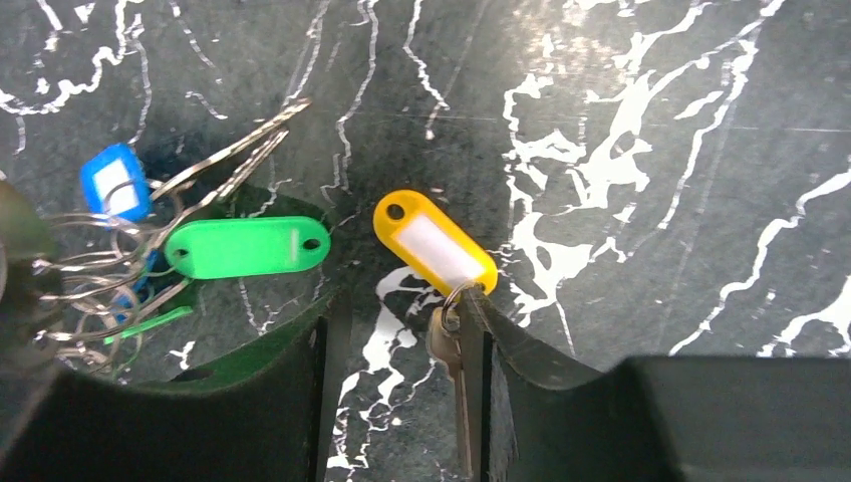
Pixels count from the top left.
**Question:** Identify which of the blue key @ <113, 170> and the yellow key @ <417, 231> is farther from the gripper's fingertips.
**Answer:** The blue key

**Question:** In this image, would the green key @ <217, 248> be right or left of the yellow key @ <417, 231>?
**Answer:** Left

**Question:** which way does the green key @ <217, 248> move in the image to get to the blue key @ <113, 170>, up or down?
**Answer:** Up

